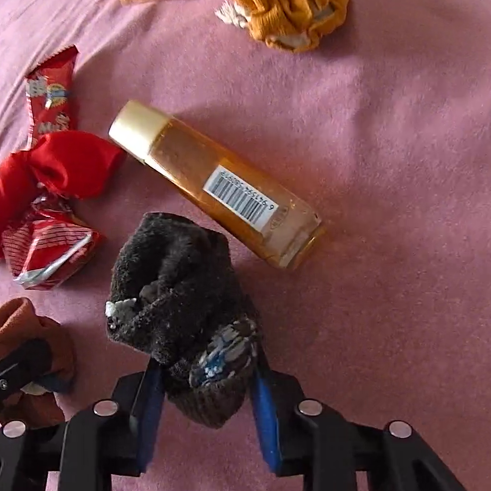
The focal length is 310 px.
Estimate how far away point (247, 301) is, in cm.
11.3
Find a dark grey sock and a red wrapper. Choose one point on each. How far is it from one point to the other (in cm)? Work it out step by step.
Dark grey sock: pixel (177, 304), depth ≈ 10.2 cm
Red wrapper: pixel (50, 84), depth ≈ 18.4 cm
Difference across the image ≈ 19.5 cm
Depth difference = 18.4 - 10.2 = 8.2 cm
Total distance = √(difference across the image² + depth difference²) = √(19.5² + 8.2²) = 21.2 cm
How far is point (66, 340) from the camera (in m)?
0.17
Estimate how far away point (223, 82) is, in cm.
15.8
